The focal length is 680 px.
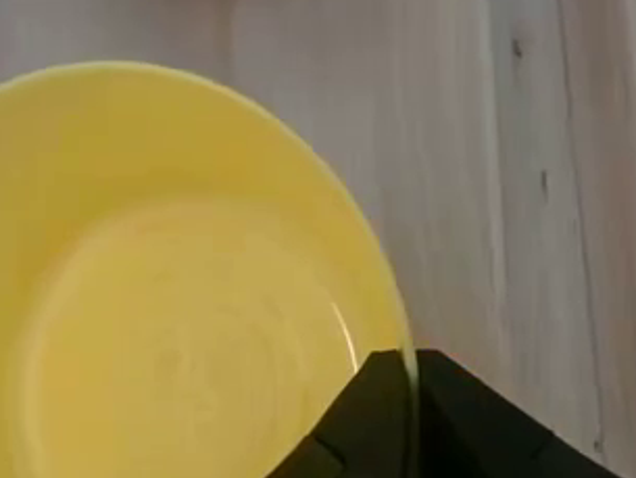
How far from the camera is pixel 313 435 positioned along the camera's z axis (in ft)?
0.245

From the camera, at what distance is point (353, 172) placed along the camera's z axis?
21.8 centimetres

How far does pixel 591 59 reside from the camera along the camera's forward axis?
0.354 metres

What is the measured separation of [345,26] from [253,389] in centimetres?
13.2

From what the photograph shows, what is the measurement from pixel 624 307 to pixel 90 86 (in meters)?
0.280

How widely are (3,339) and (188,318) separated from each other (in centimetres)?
4.6

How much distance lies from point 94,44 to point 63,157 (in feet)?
0.401

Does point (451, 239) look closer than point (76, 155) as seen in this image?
No

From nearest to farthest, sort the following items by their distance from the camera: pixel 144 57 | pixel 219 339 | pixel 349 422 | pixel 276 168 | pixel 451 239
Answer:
pixel 349 422 → pixel 276 168 → pixel 219 339 → pixel 451 239 → pixel 144 57

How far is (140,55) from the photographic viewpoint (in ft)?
0.814

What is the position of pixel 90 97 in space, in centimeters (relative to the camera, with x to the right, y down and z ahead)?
(-4.4, -2.8, 13.5)

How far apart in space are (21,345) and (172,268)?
0.042 meters

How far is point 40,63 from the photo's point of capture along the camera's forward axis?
259 millimetres

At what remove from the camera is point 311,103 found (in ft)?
0.745

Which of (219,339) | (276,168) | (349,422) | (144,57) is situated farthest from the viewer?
(144,57)

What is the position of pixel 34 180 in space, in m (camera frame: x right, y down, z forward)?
(-0.061, -0.012, 0.149)

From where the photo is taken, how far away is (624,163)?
338 millimetres

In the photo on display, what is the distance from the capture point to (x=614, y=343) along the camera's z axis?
322 millimetres

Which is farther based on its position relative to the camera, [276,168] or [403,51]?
[403,51]

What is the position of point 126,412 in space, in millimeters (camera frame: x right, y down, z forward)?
(-46, 42, 162)

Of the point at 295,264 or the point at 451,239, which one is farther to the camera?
the point at 451,239

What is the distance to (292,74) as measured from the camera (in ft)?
0.758

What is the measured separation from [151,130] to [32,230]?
0.039 meters
